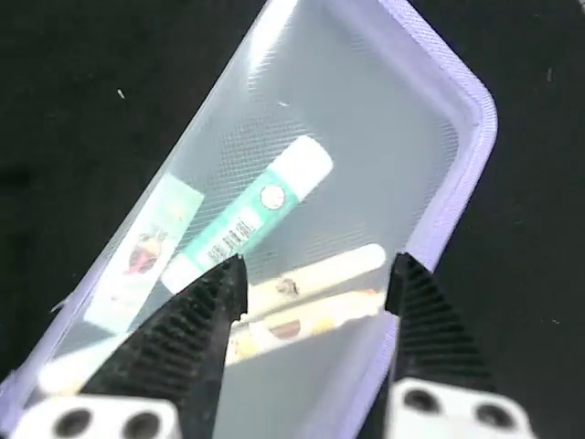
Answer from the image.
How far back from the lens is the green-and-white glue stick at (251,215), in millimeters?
That's 200 mm.

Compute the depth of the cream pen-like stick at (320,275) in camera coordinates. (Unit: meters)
It's roughly 0.210 m from the lens.

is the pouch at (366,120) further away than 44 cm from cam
Nope

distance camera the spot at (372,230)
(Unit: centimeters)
I'd say 21.7 cm.

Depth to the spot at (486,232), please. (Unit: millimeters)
I'd estimate 230 mm.

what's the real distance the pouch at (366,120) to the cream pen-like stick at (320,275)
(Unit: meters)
That's roughly 0.084 m.

